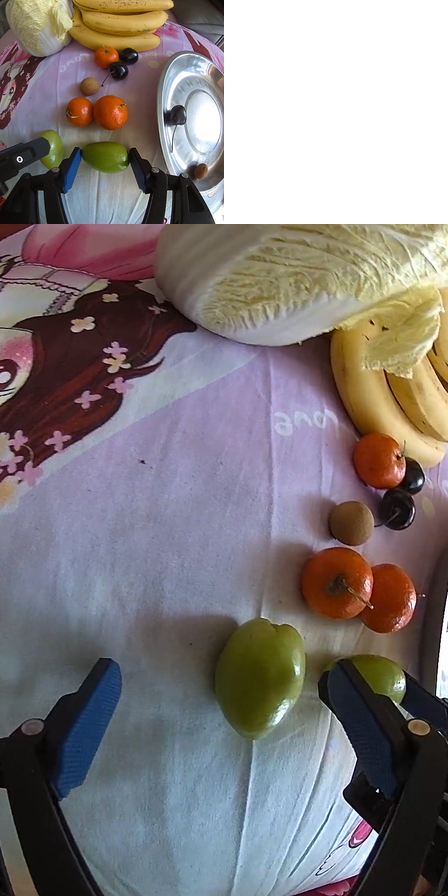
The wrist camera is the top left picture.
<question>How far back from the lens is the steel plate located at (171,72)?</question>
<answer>The steel plate located at (171,72) is at a depth of 12.5 cm.</answer>
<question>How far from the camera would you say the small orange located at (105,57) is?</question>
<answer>The distance between the lens and the small orange located at (105,57) is 13.5 cm.</answer>
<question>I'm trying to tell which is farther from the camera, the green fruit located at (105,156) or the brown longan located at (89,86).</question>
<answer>Comparing how far the green fruit located at (105,156) and the brown longan located at (89,86) are from the camera, the farther is the brown longan.</answer>
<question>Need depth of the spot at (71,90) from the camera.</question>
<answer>Measured from the camera, the spot at (71,90) is 14.6 cm away.</answer>
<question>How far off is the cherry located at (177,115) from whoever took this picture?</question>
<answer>The depth of the cherry located at (177,115) is 11.5 cm.</answer>
